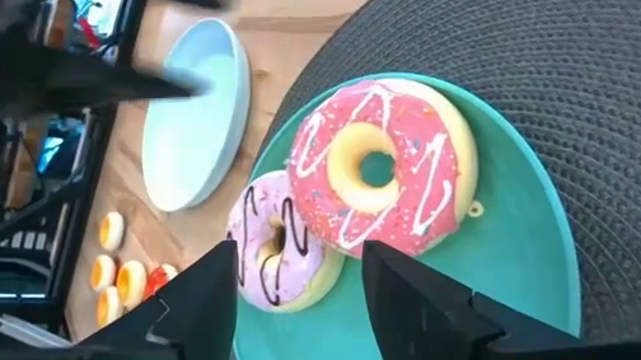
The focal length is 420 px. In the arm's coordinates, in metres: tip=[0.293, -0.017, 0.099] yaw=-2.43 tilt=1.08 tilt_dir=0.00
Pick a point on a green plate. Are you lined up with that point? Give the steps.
Green plate: pixel (309, 358)
Going straight down, the gripper lands at: (500, 277)
Gap right in the image ≈ -0.110 m
Gap up in the image ≈ -0.040 m
Image right, in the arm's axes = (cos(yaw), sin(yaw)) = (cos(-2.43), sin(-2.43)) = (-0.757, -0.653)
Image up, in the arm's axes = (-sin(yaw), cos(yaw)) = (0.653, -0.757)
Move = gap right × image right + gap up × image up = -0.110 × (-0.757, -0.653) + (-0.040) × (0.653, -0.757) = (0.057, 0.102) m
New position = tip + move = (0.293, -0.017) + (0.057, 0.102) = (0.350, 0.085) m
Length of the move = √(0.057² + 0.102²) = 0.117 m
Lined up (within 0.02 m)? 0.117 ≥ 0.02, so no
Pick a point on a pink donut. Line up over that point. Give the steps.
Pink donut: pixel (388, 116)
Going straight down, the gripper lands at: (500, 277)
Gap right in the image ≈ -0.019 m
Gap up in the image ≈ 0.067 m
Image right, in the arm's axes = (cos(yaw), sin(yaw)) = (cos(-2.43), sin(-2.43)) = (-0.757, -0.653)
Image up, in the arm's axes = (-sin(yaw), cos(yaw)) = (0.653, -0.757)
Move = gap right × image right + gap up × image up = -0.019 × (-0.757, -0.653) + 0.067 × (0.653, -0.757) = (0.058, -0.038) m
New position = tip + move = (0.293, -0.017) + (0.058, -0.038) = (0.351, -0.055) m
Length of the move = √(0.058² + (-0.038)²) = 0.069 m
Lined up before the move (within 0.02 m)? 0.069 ≥ 0.02, so no
